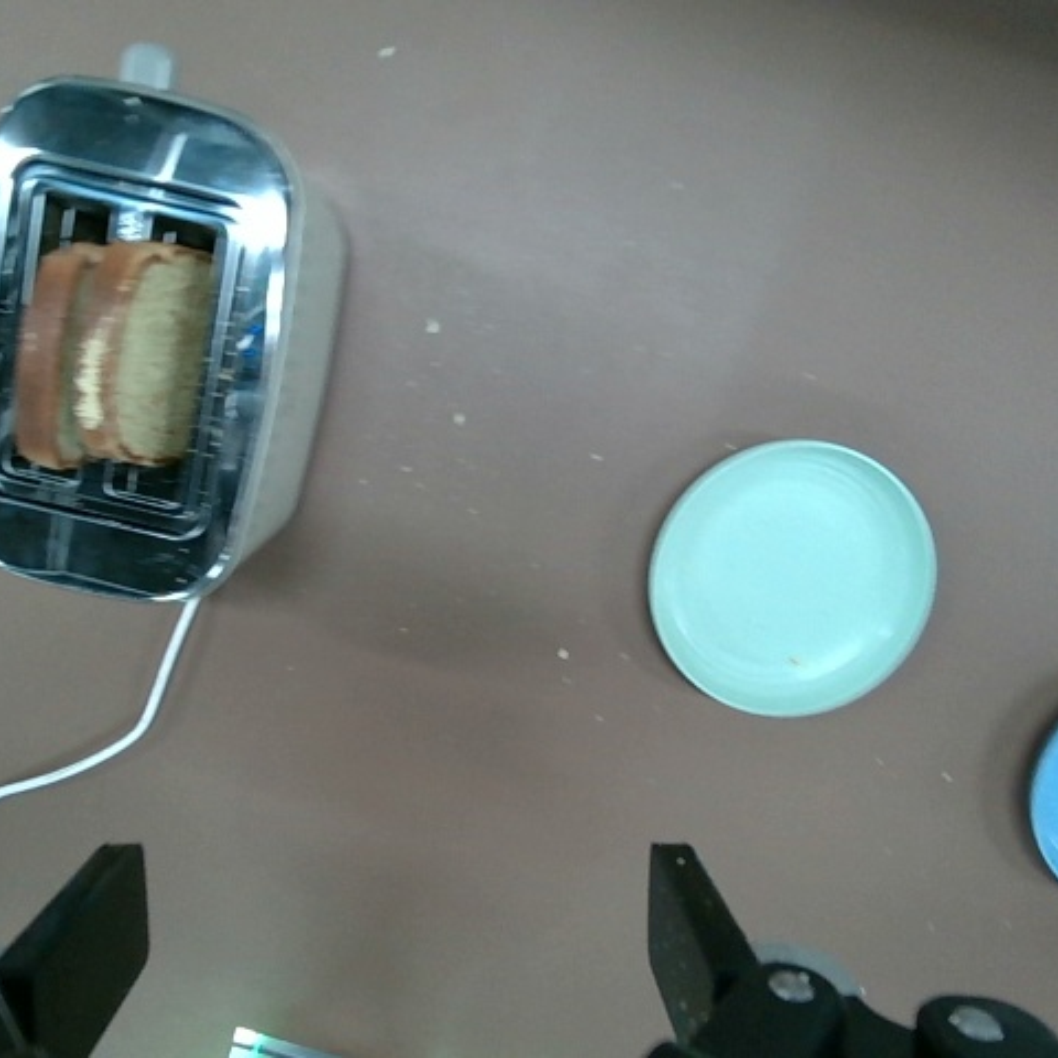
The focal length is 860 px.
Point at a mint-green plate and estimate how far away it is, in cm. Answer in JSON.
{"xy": [792, 574], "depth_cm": 61.0}
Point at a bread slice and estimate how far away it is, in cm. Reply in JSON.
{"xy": [150, 287], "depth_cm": 38.8}
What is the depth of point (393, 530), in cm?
61.5
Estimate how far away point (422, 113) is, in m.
0.56
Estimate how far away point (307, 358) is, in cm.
50.6
